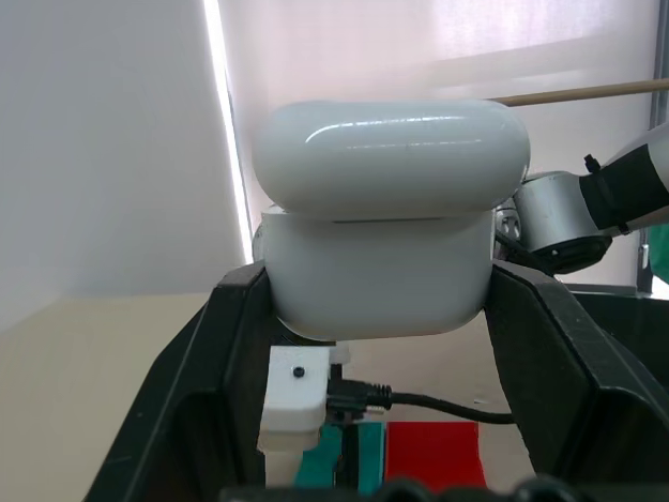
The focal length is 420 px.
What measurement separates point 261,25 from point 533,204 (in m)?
0.86

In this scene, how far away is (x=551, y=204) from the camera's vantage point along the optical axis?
29.8 cm

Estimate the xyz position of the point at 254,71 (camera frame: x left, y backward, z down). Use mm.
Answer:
(185, -975, -416)

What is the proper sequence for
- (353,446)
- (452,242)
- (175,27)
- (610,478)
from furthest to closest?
(175,27) → (353,446) → (452,242) → (610,478)

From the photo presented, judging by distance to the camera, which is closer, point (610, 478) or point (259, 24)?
point (610, 478)

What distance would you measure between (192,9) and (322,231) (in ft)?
3.34

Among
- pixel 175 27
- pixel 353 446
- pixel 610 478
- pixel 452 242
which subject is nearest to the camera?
pixel 610 478

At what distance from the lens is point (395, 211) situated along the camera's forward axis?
0.08 metres

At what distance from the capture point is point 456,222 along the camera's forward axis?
0.274 ft

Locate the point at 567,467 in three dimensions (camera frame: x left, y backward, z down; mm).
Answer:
(-36, -65, 34)

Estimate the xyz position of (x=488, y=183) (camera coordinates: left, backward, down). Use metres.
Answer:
(-0.027, -0.073, -0.012)

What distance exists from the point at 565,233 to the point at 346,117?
27.2 centimetres

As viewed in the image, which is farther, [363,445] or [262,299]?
[363,445]

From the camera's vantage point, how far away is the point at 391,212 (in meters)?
0.08

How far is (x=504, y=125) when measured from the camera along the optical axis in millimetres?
72

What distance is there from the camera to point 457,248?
3.38 inches

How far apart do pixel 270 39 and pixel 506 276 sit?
1.01m

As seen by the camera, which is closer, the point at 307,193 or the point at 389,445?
the point at 307,193

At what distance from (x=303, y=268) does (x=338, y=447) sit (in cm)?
24.8

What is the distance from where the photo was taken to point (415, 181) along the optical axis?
0.07 metres

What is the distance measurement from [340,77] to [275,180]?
954 millimetres

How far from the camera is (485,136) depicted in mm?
71

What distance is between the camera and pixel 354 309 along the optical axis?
0.09 metres
